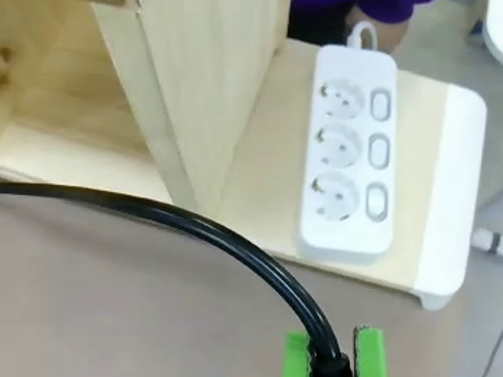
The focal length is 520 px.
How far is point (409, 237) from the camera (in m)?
0.425
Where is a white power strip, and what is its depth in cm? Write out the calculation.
Pixel: (350, 179)
Edges: (307, 150), (395, 158)
Span in the image = √((395 − 307)² + (158 − 150)²) = 88 px
Real span ≈ 6.8 cm
Depth = focal length × real span / span in the image = 520 × 6.8 / 88 = 40.2 cm
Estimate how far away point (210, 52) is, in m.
0.243
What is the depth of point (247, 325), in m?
0.436
